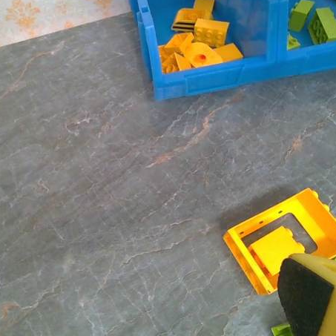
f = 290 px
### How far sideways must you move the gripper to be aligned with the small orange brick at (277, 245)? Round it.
Should be 5 inches to the right.

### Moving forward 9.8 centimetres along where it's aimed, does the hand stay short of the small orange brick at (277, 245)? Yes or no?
Yes

